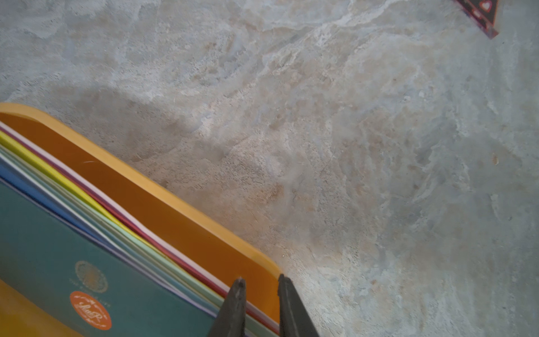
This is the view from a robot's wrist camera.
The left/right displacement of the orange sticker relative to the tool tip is 11.5 cm left.
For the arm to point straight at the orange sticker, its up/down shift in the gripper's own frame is 4.2 cm down.
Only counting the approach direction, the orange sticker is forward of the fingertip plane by 1.3 cm.
